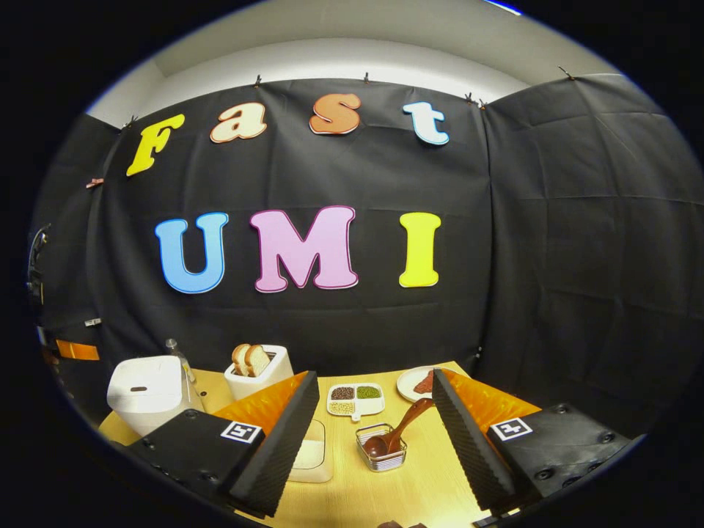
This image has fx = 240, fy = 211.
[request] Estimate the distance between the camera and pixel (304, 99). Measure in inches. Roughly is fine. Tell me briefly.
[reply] About 28 inches.
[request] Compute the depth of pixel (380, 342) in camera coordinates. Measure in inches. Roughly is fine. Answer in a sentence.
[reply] Its depth is about 32 inches.
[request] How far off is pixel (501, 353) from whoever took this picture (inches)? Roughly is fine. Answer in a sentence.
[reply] It's about 31 inches away.
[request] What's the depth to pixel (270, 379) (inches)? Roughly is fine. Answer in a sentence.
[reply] Pixel (270, 379) sits about 19 inches away.
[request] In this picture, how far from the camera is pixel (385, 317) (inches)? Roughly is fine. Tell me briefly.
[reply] Around 32 inches.
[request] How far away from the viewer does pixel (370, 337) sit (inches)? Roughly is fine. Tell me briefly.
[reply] Roughly 32 inches.
